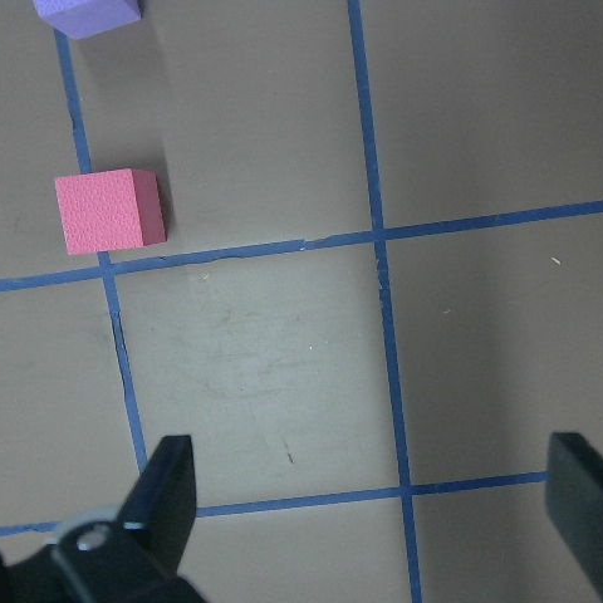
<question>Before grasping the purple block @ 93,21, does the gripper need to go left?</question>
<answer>Yes.</answer>
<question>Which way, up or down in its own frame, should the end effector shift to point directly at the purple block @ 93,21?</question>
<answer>Up.</answer>
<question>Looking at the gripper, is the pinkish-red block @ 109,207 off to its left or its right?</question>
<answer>Left.</answer>
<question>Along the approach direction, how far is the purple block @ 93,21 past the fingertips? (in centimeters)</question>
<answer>33.5 cm.</answer>
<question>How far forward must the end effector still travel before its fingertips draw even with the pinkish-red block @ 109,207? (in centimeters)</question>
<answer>29.5 cm.</answer>
